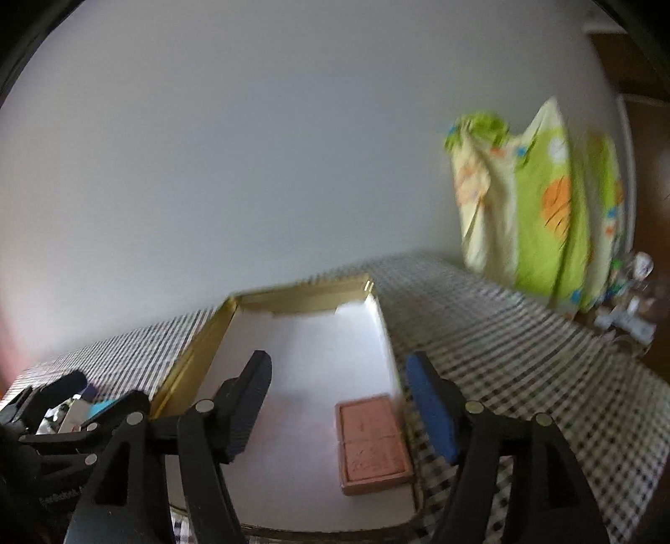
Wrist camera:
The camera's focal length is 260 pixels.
The camera sees the surface at (430, 423) at a depth of 3 inches.
Straight-line distance, the surface at (355, 179) to the surface at (514, 127): 22 inches.
From the viewpoint of this photo, the surface at (293, 92) is 14 inches away.
The estimated depth of the surface at (168, 349) from the camera is 13 inches.
From the viewpoint of this photo, the surface at (426, 243) is 22 inches away.
